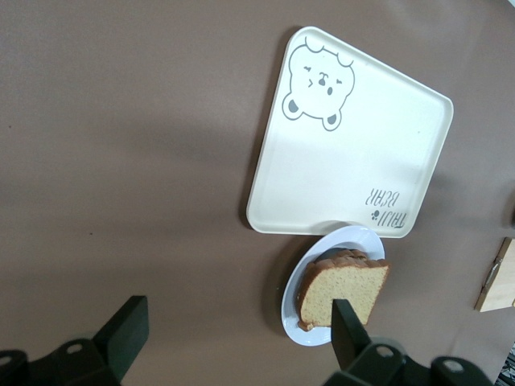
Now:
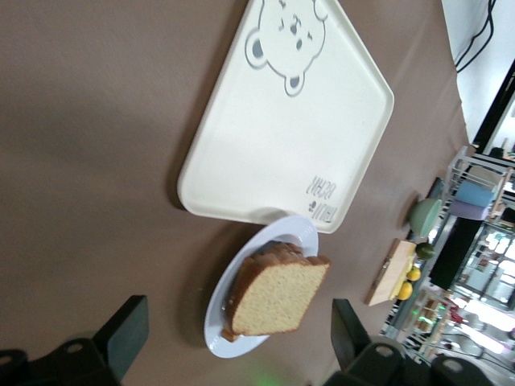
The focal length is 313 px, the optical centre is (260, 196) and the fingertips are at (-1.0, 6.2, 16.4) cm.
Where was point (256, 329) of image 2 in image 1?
[324, 321]
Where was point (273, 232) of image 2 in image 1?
[332, 241]
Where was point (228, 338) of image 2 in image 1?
[303, 328]
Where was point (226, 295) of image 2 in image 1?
[295, 293]
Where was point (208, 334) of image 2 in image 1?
[286, 324]
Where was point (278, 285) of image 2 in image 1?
[337, 284]
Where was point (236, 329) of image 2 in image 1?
[306, 320]
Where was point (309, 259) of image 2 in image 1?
[367, 262]
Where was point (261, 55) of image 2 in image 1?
[296, 109]
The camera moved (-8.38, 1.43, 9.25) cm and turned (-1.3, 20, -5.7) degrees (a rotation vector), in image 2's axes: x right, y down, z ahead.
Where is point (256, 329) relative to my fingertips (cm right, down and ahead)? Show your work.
Match in image 1: (324, 321)
Lens distortion: small
Without the rotation = (324, 321) rotated by (1.3, -20, 5.7) degrees = (201, 313)
Shift in x = 201 - 256 = -55 px
Pixels from centre = 201 - 260 = -59 px
Depth = (focal length * move right - pixels from centre * move ahead) / shift = (313 * (-8.38) - (-59) * 9.25) / (-55) = (-2622.94 - (-545.75)) / (-55) = -2077.19 / (-55) = 37.8 cm
Right of the camera = (x - centre x) * depth / focal length = (256 - 260) * 37.8 / 313 = -0.5 cm
Down from the camera = (y - centre y) * depth / focal length = (329 - 196) * 37.8 / 313 = 16.1 cm
Offset = (right, down, depth) - fingertips = (-0.5, 16.1, 37.8) - (-1.0, 6.2, 16.4) = (0.5, 9.9, 21.4) cm
Between the fingers? no
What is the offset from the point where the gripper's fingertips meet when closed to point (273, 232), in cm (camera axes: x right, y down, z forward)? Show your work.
Match in image 1: (332, 241)
Lens distortion: small
Without the rotation = (332, 241) rotated by (1.3, -20, 5.7) degrees = (217, 234)
Shift in x = 217 - 273 = -56 px
Pixels from centre = 217 - 260 = -43 px
Depth = (focal length * move right - pixels from centre * move ahead) / shift = (313 * (-8.38) - (-43) * 9.25) / (-56) = (-2622.94 - (-397.75)) / (-56) = -2225.19 / (-56) = 39.7 cm
Right of the camera = (x - centre x) * depth / focal length = (273 - 260) * 39.7 / 313 = 1.6 cm
Down from the camera = (y - centre y) * depth / focal length = (232 - 196) * 39.7 / 313 = 4.6 cm
Offset = (right, down, depth) - fingertips = (1.6, 4.6, 39.7) - (-1.0, 6.2, 16.4) = (2.6, -1.6, 23.3) cm
Between the fingers? no
